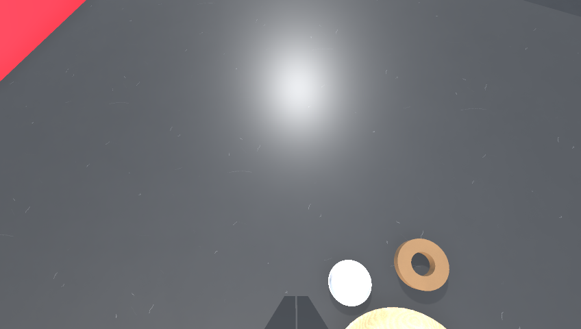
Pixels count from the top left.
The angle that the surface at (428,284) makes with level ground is 0°.
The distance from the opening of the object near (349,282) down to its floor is 1.1 cm.
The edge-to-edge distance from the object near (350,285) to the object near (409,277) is 4.1 cm.
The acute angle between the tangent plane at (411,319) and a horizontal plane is 42°.
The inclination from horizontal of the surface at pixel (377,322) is 39°.
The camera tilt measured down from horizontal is 69°.
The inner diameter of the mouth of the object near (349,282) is 5.7 cm.
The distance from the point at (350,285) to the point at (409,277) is 8.1 cm.
